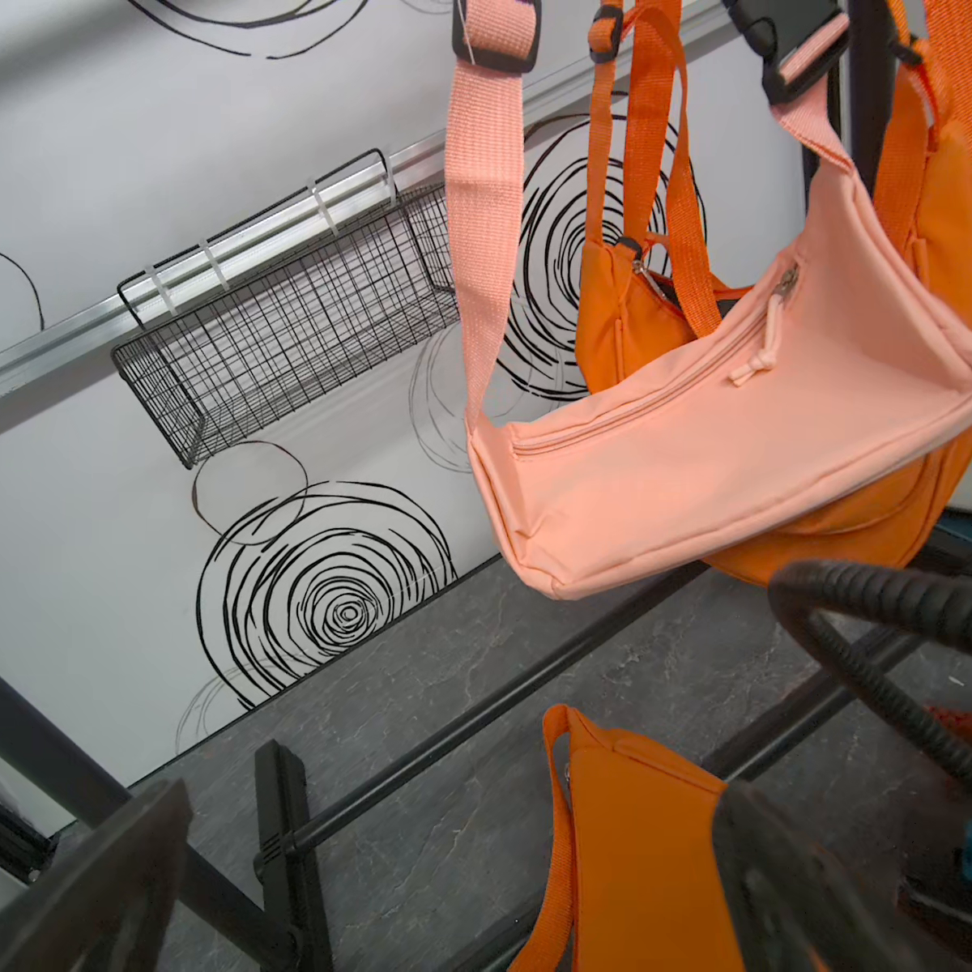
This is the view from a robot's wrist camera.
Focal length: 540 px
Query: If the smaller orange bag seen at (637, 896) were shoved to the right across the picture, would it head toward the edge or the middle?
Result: the edge
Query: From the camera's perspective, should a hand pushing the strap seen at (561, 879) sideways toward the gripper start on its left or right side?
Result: right
